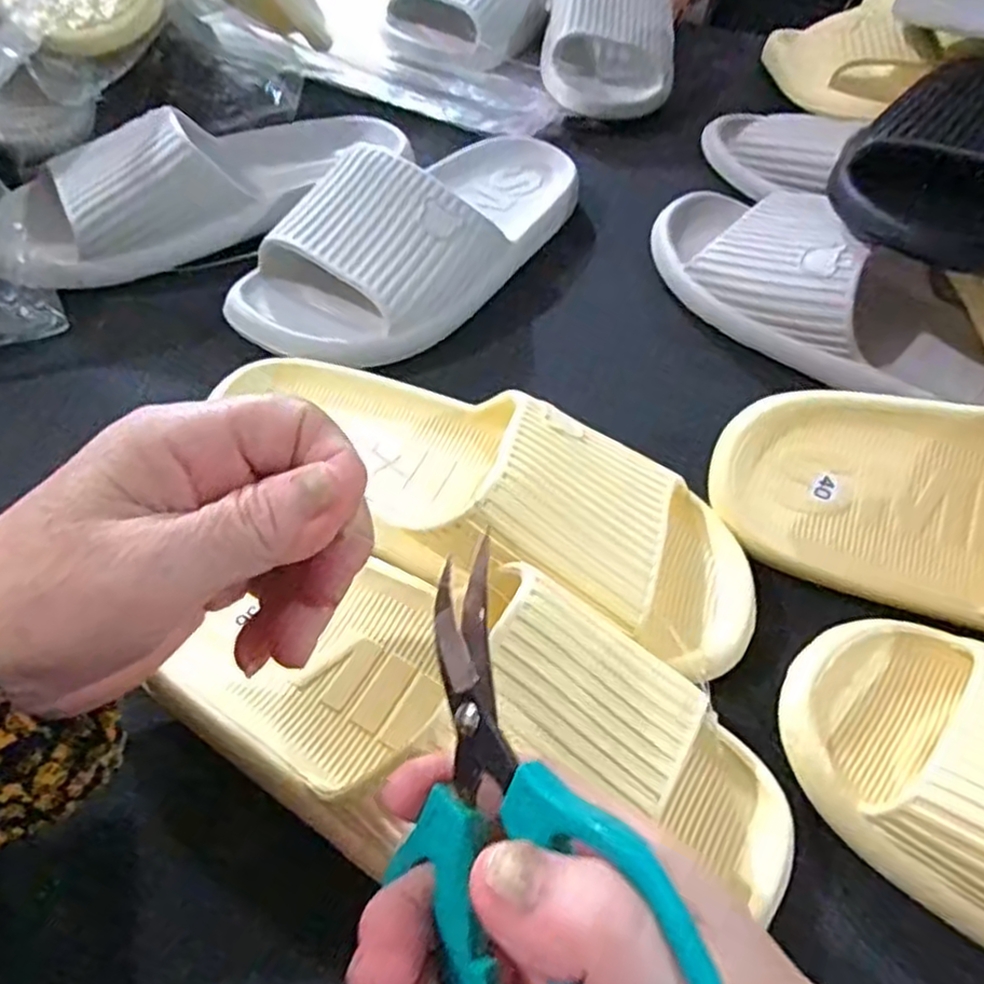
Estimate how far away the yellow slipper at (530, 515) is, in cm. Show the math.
Edges: (213, 391), (757, 597)
Real span across the line of sight ≈ 24.3 cm
Span in the image = √((757 - 213)² + (597 - 391)²) = 582 px
Focal length ≈ 770 px
Depth = focal length · real span / span in the image = 770 · 24.3 / 582 = 32.1 cm
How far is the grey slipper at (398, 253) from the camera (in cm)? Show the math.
Edges: (282, 356), (504, 137)
Real span across the line of sight ≈ 18.3 cm
Span in the image = √((504 - 282)² + (356 - 137)²) = 312 px
Depth = focal length · real span / span in the image = 770 · 18.3 / 312 = 45.2 cm
